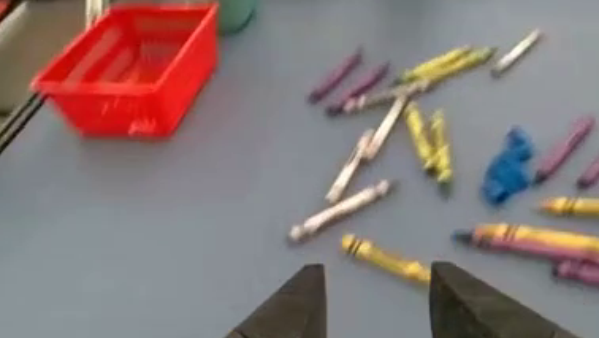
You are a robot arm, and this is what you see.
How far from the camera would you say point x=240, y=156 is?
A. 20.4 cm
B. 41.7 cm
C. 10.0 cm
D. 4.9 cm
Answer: B.
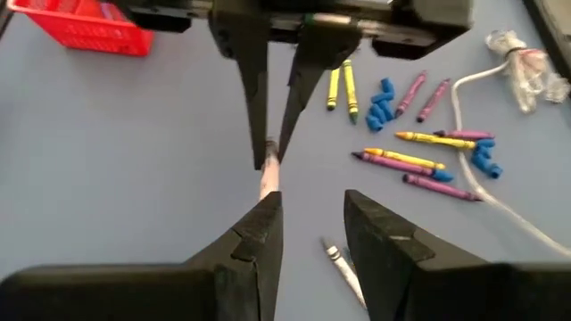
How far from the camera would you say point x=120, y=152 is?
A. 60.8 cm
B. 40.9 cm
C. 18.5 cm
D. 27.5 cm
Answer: D.
